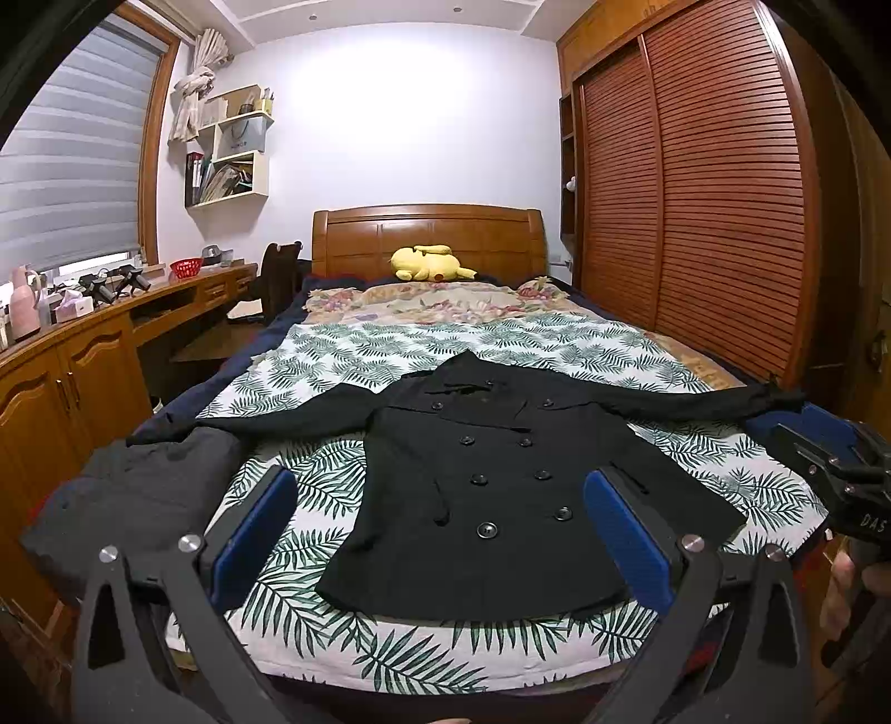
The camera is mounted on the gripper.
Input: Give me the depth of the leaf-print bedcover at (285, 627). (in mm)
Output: 211mm
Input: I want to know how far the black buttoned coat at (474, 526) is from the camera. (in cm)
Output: 36.2cm
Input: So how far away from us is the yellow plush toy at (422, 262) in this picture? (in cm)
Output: 180.2cm
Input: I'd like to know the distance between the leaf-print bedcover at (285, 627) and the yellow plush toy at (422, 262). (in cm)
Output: 178.5cm
